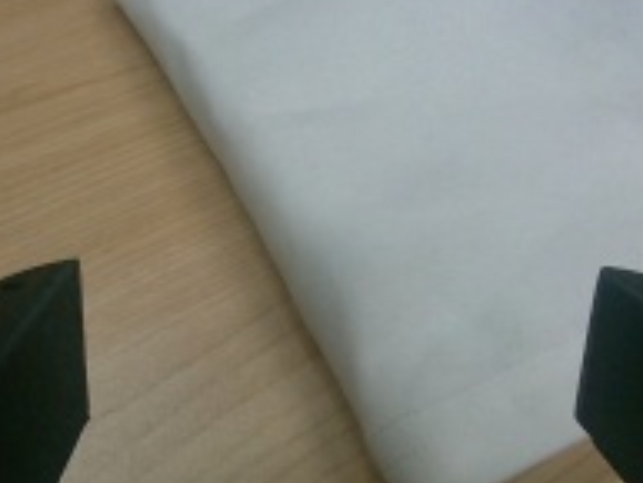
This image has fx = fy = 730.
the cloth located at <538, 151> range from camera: 18 cm.
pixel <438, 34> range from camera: 20 cm.
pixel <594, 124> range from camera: 19 cm.
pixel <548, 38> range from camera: 21 cm.
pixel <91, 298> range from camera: 17 cm.
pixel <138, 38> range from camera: 23 cm.
